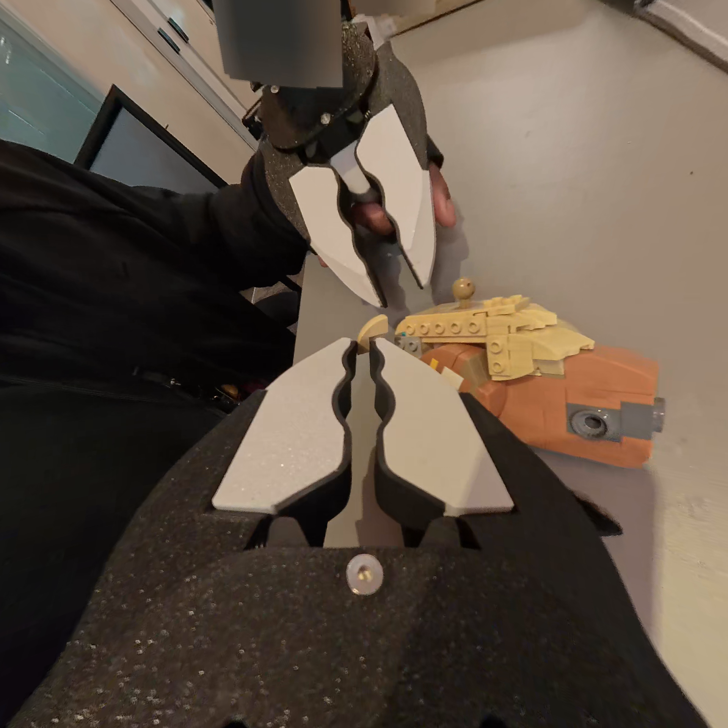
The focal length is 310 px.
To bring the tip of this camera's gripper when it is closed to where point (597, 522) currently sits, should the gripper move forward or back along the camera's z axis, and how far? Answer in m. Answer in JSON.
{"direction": "back", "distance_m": 0.026}

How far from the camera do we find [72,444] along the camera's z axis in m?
0.221

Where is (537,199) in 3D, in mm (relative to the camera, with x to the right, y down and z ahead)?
(110, -104, 193)

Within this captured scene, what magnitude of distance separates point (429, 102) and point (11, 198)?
15.23 inches

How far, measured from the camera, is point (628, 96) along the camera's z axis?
18.3cm

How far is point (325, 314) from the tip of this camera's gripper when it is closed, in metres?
0.144

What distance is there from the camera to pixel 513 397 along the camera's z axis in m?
0.130

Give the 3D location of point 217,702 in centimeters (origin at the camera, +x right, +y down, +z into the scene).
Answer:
(-1.8, 4.2, 3.8)

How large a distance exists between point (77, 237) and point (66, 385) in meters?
0.138

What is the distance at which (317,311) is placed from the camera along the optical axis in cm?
28.9

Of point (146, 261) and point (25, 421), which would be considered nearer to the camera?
point (25, 421)

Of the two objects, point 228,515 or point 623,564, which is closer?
point 228,515

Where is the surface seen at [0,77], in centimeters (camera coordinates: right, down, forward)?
(-197.7, -155.8, 166.1)

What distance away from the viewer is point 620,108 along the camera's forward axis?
183mm

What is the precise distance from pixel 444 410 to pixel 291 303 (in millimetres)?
497

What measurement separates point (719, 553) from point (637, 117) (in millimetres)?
220

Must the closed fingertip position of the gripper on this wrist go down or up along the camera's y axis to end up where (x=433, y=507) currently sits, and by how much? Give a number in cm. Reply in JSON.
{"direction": "down", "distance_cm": 4.0}

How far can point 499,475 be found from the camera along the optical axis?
7.1 cm

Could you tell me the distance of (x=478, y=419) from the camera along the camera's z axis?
86mm

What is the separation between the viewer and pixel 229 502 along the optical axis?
6.4 centimetres

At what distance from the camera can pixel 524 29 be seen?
0.269m

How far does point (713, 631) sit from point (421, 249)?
172 millimetres

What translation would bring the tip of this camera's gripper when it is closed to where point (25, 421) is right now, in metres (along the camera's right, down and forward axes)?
(-0.235, 0.049, 0.068)

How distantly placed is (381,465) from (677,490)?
11.7 centimetres

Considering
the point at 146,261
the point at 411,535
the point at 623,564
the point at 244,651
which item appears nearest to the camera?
the point at 244,651

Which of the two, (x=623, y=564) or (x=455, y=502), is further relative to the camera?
(x=623, y=564)

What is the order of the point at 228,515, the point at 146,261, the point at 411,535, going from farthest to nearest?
the point at 146,261 > the point at 411,535 > the point at 228,515
